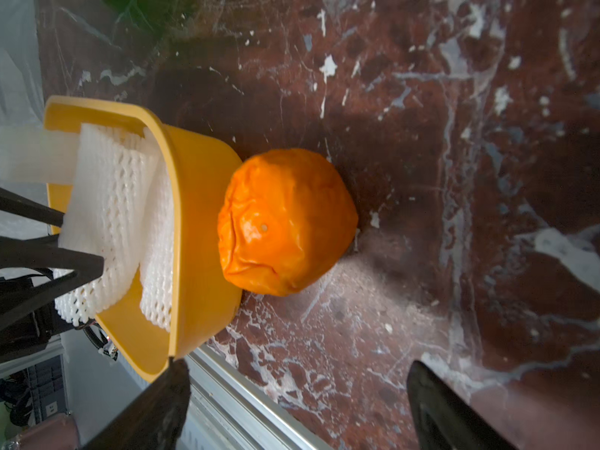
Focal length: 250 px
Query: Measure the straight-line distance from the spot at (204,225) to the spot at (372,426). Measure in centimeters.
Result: It's about 14.5 centimeters.
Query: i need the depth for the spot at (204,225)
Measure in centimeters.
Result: I'd say 13.3 centimeters.
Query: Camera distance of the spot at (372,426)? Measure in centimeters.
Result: Close to 14.9 centimeters.
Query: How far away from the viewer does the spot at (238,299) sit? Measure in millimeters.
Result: Depth: 184 millimeters.
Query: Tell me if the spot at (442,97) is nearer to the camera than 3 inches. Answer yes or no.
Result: No.
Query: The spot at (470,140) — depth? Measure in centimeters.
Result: It's 10.8 centimeters away.
